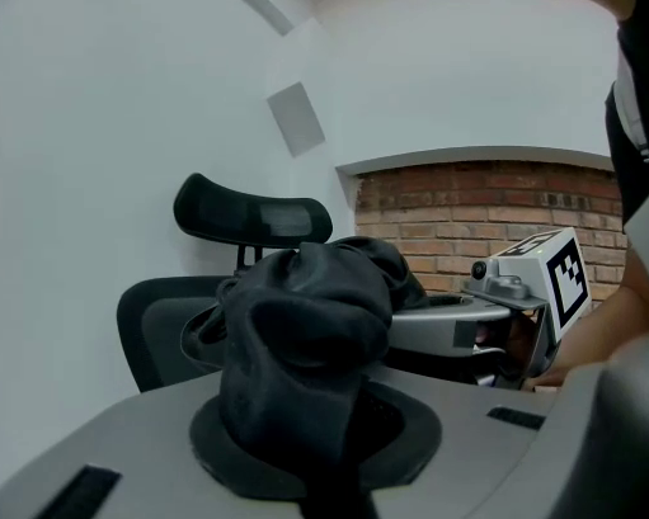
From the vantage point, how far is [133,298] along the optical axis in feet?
0.734

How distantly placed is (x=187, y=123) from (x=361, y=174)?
0.606 meters

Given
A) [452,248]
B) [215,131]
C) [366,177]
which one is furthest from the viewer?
[366,177]

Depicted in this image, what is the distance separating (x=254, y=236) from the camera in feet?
1.268

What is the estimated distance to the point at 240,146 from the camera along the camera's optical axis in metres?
0.456

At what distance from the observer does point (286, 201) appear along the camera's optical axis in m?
0.462

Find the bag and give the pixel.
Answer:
(300,341)

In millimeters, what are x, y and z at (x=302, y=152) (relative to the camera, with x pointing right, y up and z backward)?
(-71, 376, -620)

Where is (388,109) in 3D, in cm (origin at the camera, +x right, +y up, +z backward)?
(21.4, 48.1, -51.8)

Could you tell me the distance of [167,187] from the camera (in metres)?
0.306

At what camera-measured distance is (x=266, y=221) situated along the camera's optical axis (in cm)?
41.7

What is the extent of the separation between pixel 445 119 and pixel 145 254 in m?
0.819

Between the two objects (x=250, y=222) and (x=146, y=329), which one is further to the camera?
(x=250, y=222)

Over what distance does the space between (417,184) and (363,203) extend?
20.3 cm

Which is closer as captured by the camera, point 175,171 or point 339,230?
point 175,171

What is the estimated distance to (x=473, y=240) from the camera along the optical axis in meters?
0.536

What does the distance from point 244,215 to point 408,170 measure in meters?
0.581

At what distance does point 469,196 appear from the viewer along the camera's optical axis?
538 millimetres
